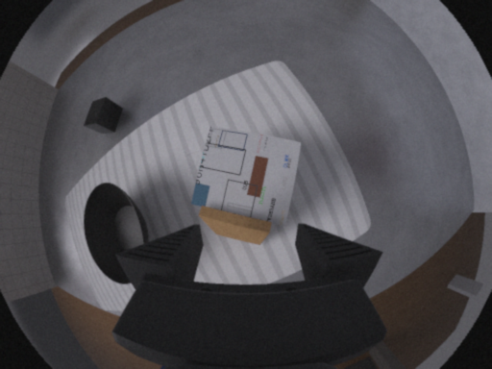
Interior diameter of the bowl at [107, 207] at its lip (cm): 15.4 cm
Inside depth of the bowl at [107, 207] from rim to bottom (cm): 5.3 cm
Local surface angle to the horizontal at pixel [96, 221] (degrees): 57°
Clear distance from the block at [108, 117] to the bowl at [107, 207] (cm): 12.6 cm
